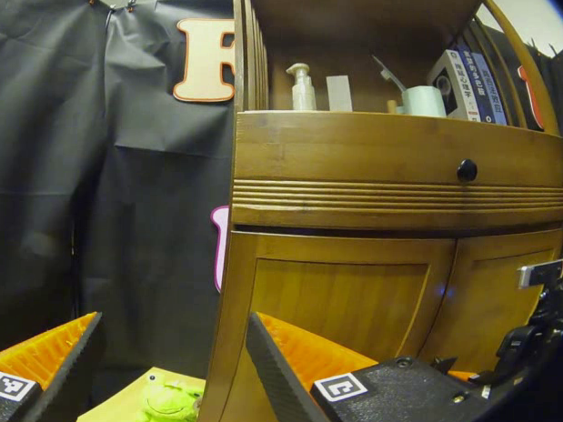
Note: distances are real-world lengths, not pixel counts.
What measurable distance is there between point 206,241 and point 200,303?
17.6cm

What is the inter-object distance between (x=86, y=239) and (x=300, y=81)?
59.7cm

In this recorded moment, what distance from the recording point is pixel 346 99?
0.565 metres

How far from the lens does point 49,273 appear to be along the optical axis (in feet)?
1.359

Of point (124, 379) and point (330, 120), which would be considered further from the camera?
point (124, 379)

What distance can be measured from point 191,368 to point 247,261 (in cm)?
56.8

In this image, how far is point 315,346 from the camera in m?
0.121

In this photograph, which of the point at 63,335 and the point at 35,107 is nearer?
the point at 63,335

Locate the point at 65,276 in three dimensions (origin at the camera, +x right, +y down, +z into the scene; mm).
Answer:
(-432, 172, 472)

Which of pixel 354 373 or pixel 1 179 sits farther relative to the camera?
pixel 1 179

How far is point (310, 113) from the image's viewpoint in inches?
12.14

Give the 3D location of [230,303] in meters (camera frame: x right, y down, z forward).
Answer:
(-0.055, 0.128, 0.337)

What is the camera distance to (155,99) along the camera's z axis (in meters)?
0.640

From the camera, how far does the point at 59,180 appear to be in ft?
1.375

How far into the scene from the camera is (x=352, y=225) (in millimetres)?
311

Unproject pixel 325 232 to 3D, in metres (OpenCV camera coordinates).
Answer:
(0.050, 0.027, 0.324)

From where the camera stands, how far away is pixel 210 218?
649mm

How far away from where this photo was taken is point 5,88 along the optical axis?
11.47 inches

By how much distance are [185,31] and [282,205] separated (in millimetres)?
754

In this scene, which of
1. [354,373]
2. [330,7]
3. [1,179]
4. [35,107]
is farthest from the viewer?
[330,7]

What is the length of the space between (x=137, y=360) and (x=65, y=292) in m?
0.319

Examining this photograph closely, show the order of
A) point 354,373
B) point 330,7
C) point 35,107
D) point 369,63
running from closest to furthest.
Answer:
point 354,373 < point 35,107 < point 330,7 < point 369,63

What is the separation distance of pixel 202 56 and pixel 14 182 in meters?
0.627
